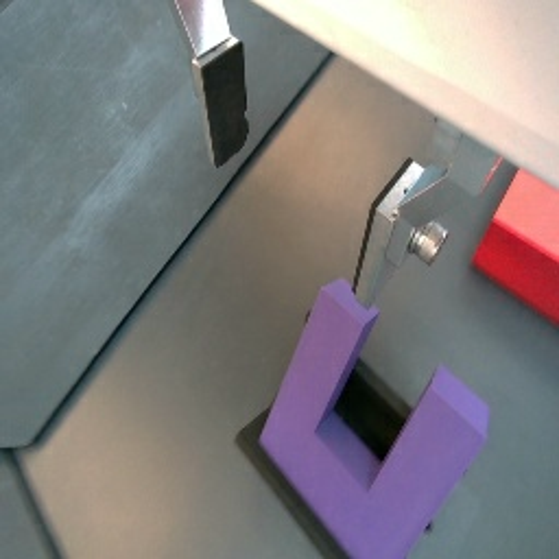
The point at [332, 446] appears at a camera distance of 21.3 centimetres.
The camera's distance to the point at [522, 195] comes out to 24.0 centimetres.
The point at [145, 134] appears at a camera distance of 31.7 centimetres.
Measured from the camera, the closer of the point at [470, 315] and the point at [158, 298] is the point at [470, 315].
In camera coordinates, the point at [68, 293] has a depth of 30.1 centimetres.
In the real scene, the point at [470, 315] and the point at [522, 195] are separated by 7.6 centimetres, point to point.
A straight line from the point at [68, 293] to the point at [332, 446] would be 24.7 centimetres long.
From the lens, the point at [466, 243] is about 29.2 centimetres away.
